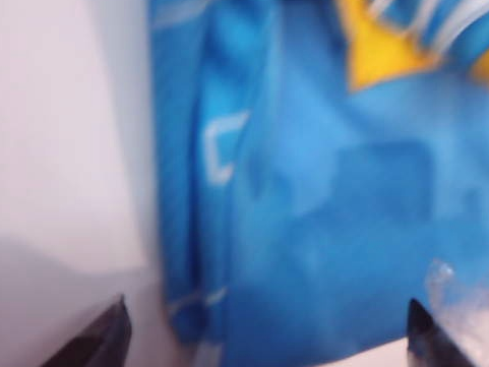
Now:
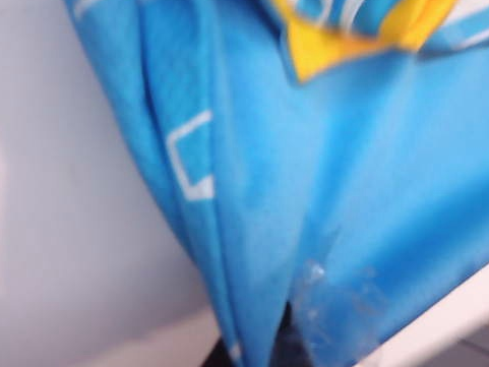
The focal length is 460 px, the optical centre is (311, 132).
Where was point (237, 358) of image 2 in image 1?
on the gripper
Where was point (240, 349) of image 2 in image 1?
on the gripper
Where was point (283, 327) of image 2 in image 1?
on the gripper
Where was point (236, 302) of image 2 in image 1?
on the gripper
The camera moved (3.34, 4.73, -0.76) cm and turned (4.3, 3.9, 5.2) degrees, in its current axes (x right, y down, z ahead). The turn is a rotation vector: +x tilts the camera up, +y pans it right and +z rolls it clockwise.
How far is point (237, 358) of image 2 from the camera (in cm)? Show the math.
Same point in image 1: it moves with the camera, so can't triangulate
Depth ≈ 7.8 cm
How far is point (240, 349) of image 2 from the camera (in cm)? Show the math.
Same point in image 1: it moves with the camera, so can't triangulate
Depth ≈ 8.0 cm
